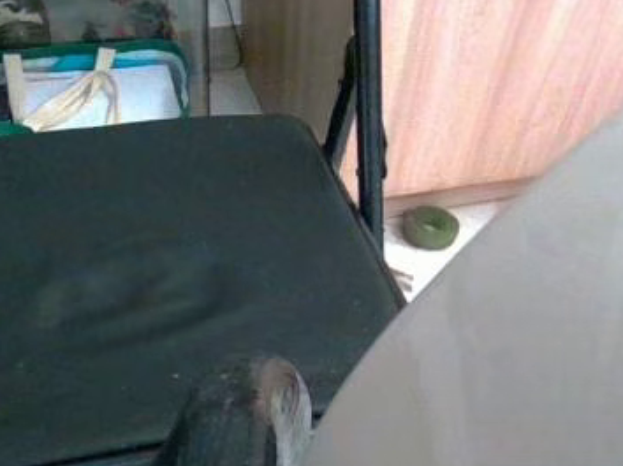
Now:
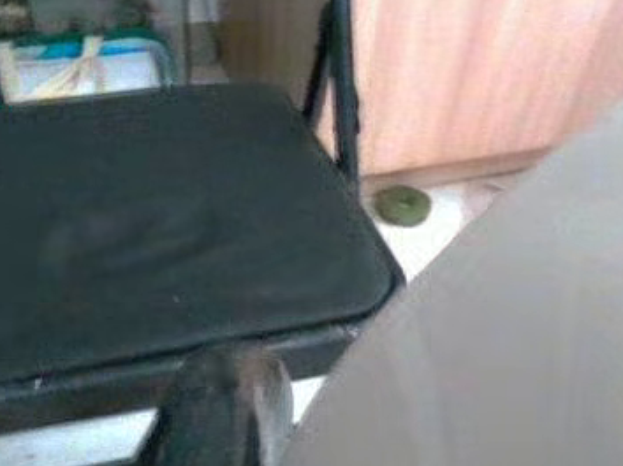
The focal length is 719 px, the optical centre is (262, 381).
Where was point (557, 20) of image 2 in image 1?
[602, 37]
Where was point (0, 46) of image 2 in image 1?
[10, 58]
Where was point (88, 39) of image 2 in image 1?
[102, 51]
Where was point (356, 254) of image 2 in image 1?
[377, 326]
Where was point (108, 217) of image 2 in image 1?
[106, 274]
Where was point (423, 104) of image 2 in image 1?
[454, 124]
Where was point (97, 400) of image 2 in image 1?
out of view
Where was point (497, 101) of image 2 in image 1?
[533, 121]
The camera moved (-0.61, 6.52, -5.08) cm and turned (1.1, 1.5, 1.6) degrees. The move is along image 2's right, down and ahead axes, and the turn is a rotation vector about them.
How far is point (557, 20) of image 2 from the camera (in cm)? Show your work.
In image 1: (602, 37)
Lens distortion: small
Corrected for the turn = (602, 37) rotated by (-1.1, -1.5, -1.6) degrees = (567, 49)
Shift in y = 49 - 20 = 29 px
Pixels from centre = 49 - 381 = -332 px
Depth = (focal length · move down - pixels from centre · move ahead) / shift = (719 · 6.52 - (-332) · (-5.08)) / 29 = (4687.88 - 1686.56) / 29 = 3001.32 / 29 = 103.5 cm
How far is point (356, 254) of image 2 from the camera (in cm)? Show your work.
In image 1: (377, 326)
Lens distortion: small
Corrected for the turn = (377, 326) rotated by (-1.1, -1.5, -1.6) degrees = (356, 337)
Shift in y = 337 - 254 = 83 px
Pixels from centre = 337 - 381 = -44 px
Depth = (focal length · move down - pixels from centre · move ahead) / shift = (719 · 6.52 - (-44) · (-5.08)) / 83 = (4687.88 - 223.52) / 83 = 4464.36 / 83 = 53.8 cm
